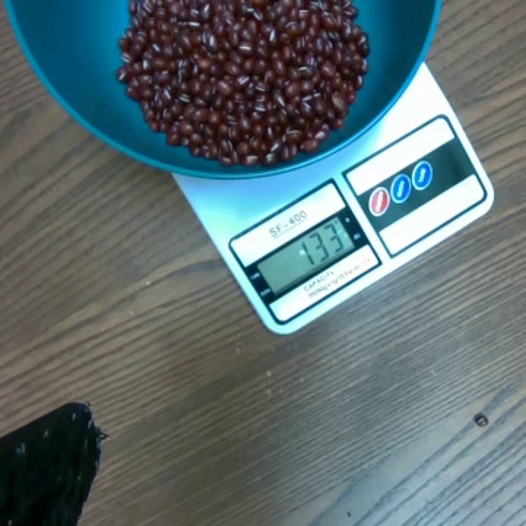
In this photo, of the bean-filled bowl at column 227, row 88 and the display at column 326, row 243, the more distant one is the display.
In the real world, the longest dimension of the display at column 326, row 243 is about 0.052 m.
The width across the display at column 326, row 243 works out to 0.020 m.
